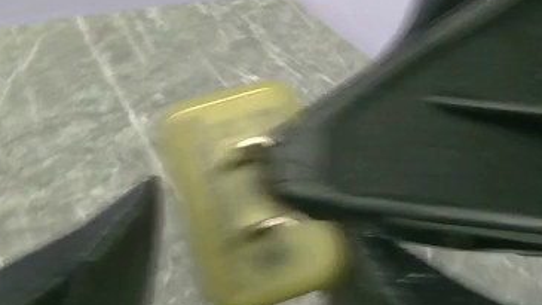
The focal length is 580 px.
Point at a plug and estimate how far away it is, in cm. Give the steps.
Position in the image: (247, 198)
Opposite edges: (218, 94), (285, 299)
Size in the image = √((285 − 218)² + (299 − 94)²) = 216 px
Real size ≈ 3.9 cm
Depth = focal length × real size ÷ size in the image = 580 × 3.9 ÷ 216 = 10.5 cm
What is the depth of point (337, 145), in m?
0.105
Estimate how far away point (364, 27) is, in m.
0.775
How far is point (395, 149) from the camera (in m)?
0.107
